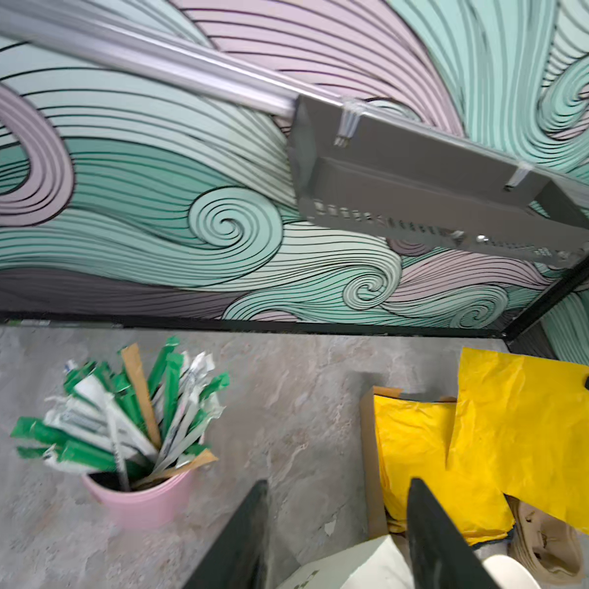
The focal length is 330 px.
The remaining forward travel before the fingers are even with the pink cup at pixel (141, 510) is 14.3 cm.
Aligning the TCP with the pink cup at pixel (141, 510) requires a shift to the left.
